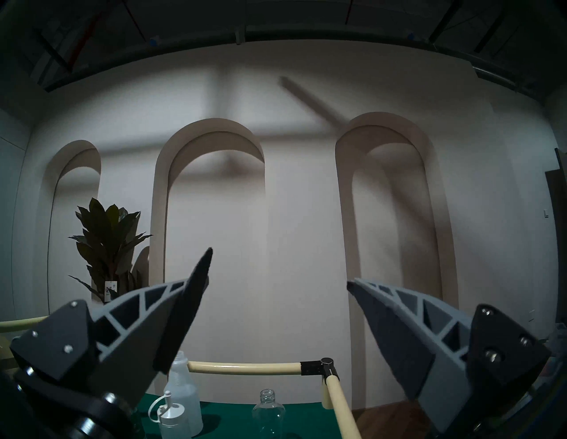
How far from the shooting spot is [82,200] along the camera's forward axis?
164.8 centimetres

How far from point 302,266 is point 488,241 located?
55.61 inches

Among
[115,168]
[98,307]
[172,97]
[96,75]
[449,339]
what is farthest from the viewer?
[96,75]

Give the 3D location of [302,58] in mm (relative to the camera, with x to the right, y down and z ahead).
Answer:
(183, -1350, 1665)

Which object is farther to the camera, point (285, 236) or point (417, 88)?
point (417, 88)

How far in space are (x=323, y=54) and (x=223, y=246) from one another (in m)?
1.793

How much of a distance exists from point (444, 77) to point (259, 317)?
260.3 cm

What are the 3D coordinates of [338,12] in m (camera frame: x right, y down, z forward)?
(0.698, -2.471, 2.129)

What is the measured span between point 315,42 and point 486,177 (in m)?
1.836

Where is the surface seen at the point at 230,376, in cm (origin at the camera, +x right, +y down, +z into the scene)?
(-32.6, 102.0, 129.4)

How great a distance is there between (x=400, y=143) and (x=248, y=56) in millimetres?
1482

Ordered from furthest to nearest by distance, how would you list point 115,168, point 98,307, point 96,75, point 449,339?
point 96,75, point 115,168, point 98,307, point 449,339

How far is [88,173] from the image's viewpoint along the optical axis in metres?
1.694

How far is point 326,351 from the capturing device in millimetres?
1269

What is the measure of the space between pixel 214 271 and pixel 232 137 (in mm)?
1077

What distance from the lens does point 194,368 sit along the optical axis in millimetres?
493

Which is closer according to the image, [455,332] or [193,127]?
[455,332]

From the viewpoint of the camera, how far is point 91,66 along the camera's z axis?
5.595 feet

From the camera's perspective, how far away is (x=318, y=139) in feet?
4.994

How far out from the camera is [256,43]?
1703 mm

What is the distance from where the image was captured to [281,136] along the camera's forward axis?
1530 millimetres

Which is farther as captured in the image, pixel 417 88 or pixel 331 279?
pixel 417 88

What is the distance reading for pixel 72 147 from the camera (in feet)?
5.323
